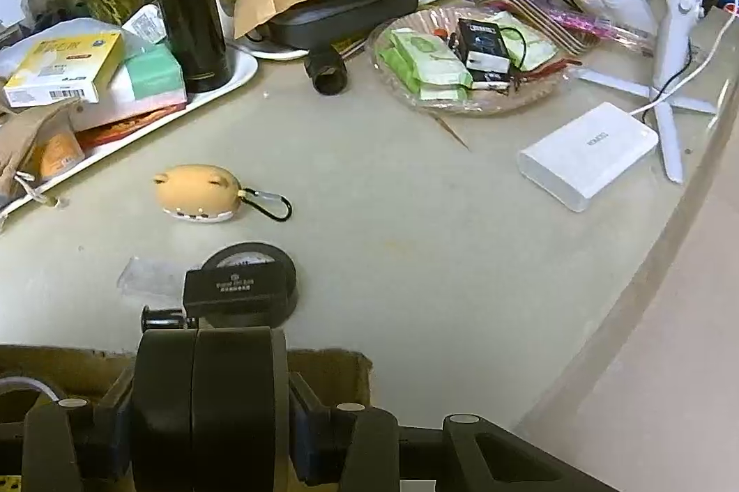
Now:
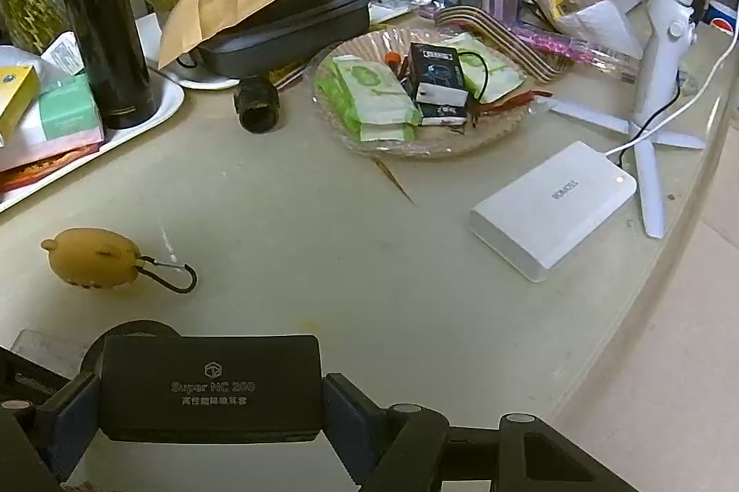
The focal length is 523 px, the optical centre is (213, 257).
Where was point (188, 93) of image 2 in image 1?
[260, 62]
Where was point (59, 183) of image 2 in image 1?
[149, 137]
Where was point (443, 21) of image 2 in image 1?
[483, 1]
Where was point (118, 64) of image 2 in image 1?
[198, 34]
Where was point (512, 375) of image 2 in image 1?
[565, 284]
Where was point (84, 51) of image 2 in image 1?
[167, 21]
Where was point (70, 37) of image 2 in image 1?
[151, 9]
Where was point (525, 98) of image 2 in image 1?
[559, 65]
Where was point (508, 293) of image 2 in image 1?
[556, 220]
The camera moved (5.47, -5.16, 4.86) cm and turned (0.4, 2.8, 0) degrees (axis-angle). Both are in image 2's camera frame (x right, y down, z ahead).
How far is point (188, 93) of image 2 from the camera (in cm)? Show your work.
Same point in image 1: (260, 62)
Lens distortion: too large to triangulate
Estimated depth ≈ 58.0 cm
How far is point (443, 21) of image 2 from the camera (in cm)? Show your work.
Same point in image 1: (483, 1)
Lens distortion: too large to triangulate
Estimated depth ≈ 52.5 cm
